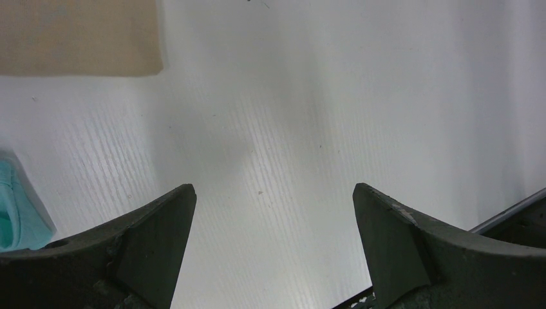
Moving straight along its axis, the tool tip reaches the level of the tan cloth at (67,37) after 0.081 m.
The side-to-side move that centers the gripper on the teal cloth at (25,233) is 0.156 m left.
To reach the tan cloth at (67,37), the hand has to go left.
